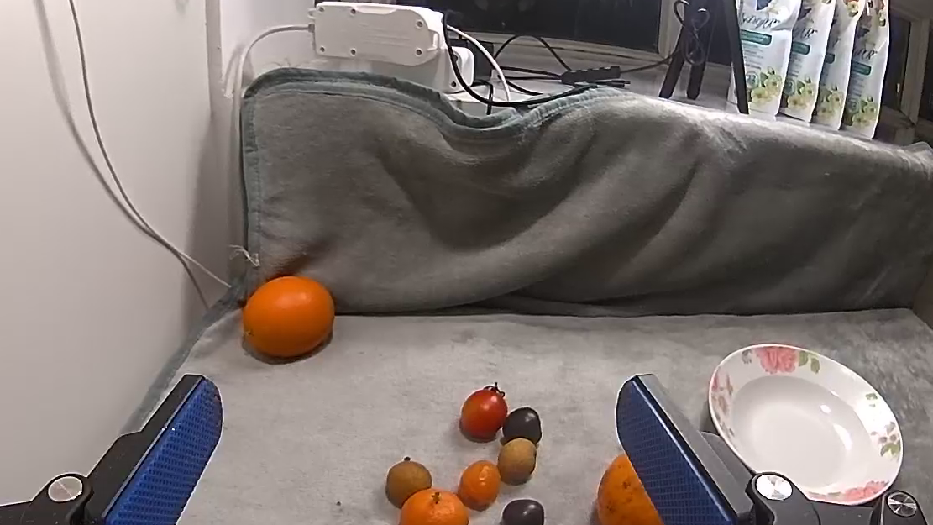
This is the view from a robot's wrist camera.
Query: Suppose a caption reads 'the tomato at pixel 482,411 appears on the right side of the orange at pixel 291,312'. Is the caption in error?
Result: no
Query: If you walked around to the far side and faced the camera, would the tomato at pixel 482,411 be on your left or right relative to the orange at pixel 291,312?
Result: left
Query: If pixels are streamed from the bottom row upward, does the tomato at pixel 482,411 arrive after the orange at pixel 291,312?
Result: no
